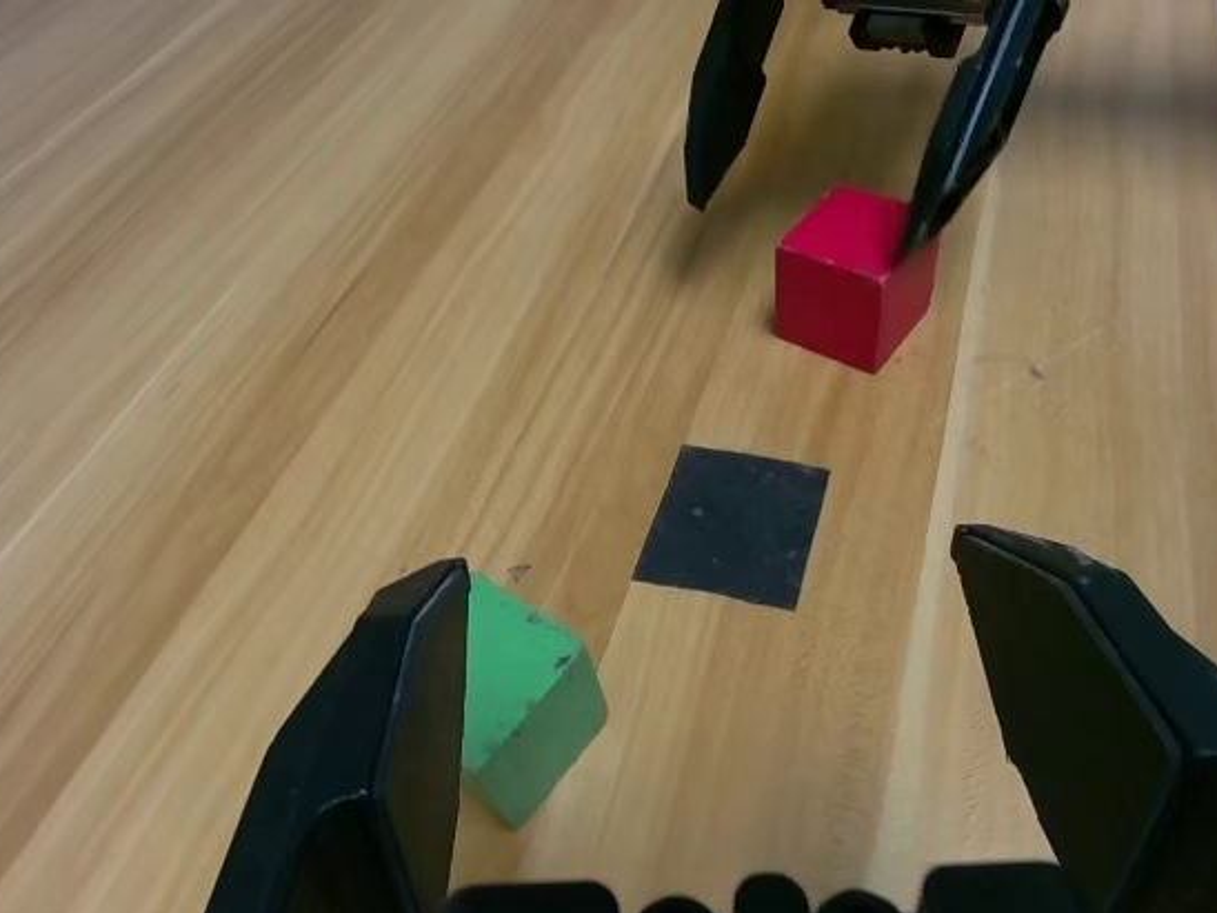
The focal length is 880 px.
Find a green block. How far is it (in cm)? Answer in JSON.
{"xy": [534, 711], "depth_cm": 20.1}
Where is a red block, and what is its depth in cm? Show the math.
Position in the image: (851, 305)
Edges: (822, 354), (884, 197)
Size in the image = sqrt((884 - 822)^2 + (354 - 197)^2) = 169 px
Real size ≈ 5.3 cm
Distance = focal length * real size / size in the image = 880 * 5.3 / 169 = 27.6 cm
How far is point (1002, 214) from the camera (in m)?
0.335
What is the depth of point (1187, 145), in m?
0.341
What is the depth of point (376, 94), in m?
0.447
